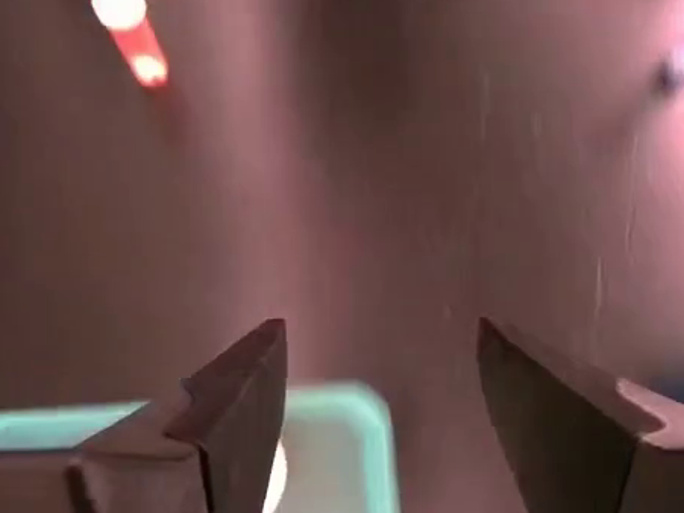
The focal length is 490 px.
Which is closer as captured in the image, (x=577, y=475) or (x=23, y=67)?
(x=577, y=475)

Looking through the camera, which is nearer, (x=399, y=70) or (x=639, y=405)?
(x=639, y=405)

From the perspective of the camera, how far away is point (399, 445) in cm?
26.6

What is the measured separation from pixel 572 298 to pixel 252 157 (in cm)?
21.7

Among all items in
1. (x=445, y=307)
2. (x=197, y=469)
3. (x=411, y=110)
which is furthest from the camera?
(x=411, y=110)

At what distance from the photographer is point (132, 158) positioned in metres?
0.319

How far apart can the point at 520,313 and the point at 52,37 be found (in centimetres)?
36.9

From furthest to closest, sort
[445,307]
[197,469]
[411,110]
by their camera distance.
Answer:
[411,110] → [445,307] → [197,469]

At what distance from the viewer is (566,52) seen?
1.149 ft

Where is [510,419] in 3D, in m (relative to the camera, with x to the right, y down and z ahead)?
(0.031, 0.030, 0.090)

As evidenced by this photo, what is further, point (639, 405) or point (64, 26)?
point (64, 26)

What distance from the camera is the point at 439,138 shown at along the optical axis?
327 mm

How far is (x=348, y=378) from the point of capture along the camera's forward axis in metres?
0.277

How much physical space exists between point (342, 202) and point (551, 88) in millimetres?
170

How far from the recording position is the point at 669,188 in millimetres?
317

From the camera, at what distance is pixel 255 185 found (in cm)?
31.4

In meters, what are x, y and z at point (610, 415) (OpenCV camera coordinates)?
(0.035, 0.021, 0.063)

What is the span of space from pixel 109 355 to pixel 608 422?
10.86 inches

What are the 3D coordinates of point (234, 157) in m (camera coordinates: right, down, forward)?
(-0.070, -0.064, 0.320)

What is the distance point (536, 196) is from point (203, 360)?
0.227 m

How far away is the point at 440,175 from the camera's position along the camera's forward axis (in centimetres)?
31.8

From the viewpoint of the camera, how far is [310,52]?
347 mm

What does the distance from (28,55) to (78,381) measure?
0.762 ft
